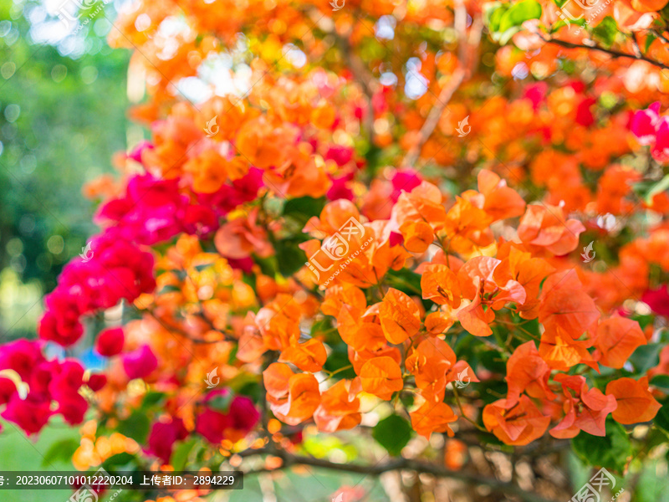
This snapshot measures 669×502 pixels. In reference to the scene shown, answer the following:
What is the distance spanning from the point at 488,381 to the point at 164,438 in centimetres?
58

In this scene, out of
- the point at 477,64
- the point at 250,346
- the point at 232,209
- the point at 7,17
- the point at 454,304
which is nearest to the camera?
the point at 454,304

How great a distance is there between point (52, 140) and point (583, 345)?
10.3 metres

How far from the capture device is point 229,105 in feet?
2.97

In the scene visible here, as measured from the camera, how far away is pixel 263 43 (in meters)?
1.82

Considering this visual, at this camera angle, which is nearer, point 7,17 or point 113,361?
point 113,361

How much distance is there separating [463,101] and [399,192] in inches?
51.7

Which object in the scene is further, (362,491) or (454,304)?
(362,491)

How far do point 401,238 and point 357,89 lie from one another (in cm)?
157

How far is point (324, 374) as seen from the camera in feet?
2.59

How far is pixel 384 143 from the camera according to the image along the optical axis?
5.97ft

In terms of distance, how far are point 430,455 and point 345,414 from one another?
1461 mm

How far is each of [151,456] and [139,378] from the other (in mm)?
206

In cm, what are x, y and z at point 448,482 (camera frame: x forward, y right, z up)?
(166, 38, -77)

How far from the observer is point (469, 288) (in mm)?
478

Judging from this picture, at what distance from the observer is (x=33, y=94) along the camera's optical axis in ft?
28.0

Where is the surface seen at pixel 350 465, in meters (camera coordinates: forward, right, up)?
(0.98, 0.03, -0.42)

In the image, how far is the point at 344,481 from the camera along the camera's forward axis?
3046 millimetres

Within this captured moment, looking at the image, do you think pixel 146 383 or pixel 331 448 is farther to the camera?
pixel 331 448

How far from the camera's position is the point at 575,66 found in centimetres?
187

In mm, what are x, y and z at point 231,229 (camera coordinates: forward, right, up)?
(776, -160, 33)

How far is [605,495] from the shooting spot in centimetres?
169

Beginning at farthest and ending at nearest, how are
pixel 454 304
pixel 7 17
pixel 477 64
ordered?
pixel 7 17
pixel 477 64
pixel 454 304
